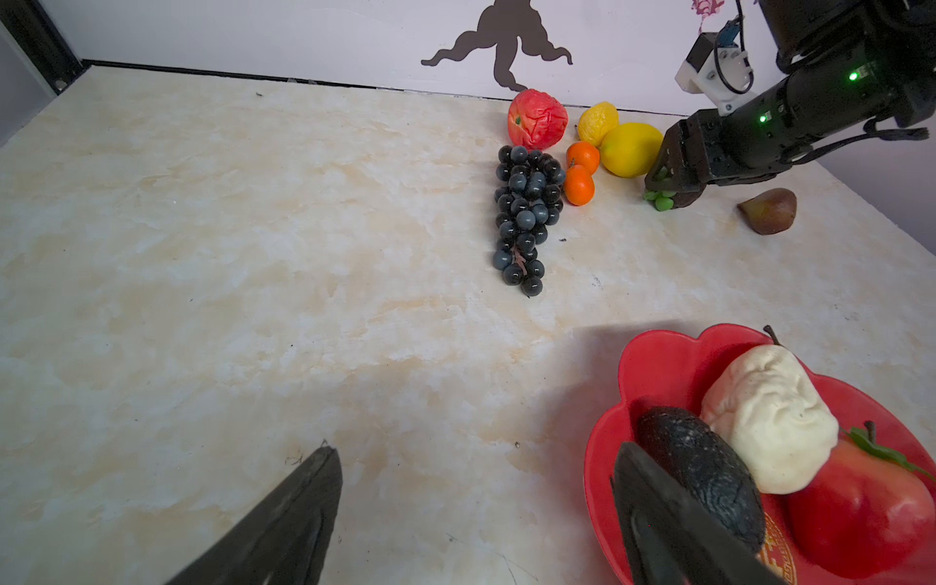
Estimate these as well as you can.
**Question:** A mislabeled point sits on the dark avocado although it was supposed to mark the dark round fruit at x=512, y=273. Is the mistake an offset to the right or left?
**Answer:** right

**Question:** Does the dark avocado miss out on being the less distant of it and the dark round fruit at x=512, y=273 from the lens?
**Answer:** no

**Question:** In photo terms, if a rope tied to the fruit bowl at x=671, y=366 is pulled rightwards, does the fruit bowl at x=671, y=366 move toward the centre or away from the centre?
**Answer:** away from the centre

**Question:** Suppose the dark avocado gets flicked horizontally so it leaves the picture as soon as possible. Does it go right or left?
**Answer:** right

**Question:** Once the picture is rotated 180 degrees, which would have the larger top-origin y pixel value, the dark avocado or the dark round fruit at x=512, y=273?
**Answer:** the dark round fruit

